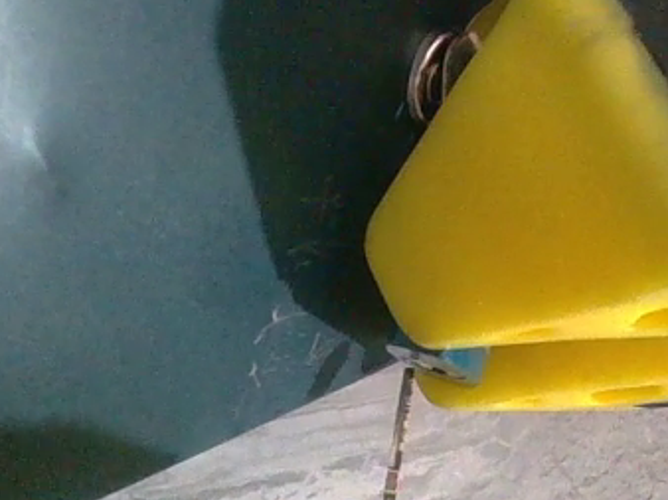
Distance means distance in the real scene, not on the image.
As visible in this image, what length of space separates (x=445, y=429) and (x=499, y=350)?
0.461ft

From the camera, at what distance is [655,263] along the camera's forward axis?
0.063 metres

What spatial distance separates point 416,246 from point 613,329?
0.022 m

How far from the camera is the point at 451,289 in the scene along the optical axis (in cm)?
7.8

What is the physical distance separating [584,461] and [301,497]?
0.112 m

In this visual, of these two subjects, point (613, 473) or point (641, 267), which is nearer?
point (641, 267)

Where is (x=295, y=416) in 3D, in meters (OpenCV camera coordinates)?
(-0.010, 0.043, 0.201)

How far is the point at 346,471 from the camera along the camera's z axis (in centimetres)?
19.8

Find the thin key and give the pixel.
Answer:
(394, 471)

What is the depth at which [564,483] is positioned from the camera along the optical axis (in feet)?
0.782

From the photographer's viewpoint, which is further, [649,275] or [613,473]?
[613,473]

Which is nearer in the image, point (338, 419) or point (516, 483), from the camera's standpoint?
point (338, 419)

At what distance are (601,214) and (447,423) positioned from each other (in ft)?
0.563

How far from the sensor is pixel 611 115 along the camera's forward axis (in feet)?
0.214

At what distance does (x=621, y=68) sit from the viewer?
65mm

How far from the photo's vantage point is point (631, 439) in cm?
27.1

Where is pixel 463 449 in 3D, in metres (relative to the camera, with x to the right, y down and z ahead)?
(0.038, 0.059, 0.225)

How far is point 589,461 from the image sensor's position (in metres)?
0.252
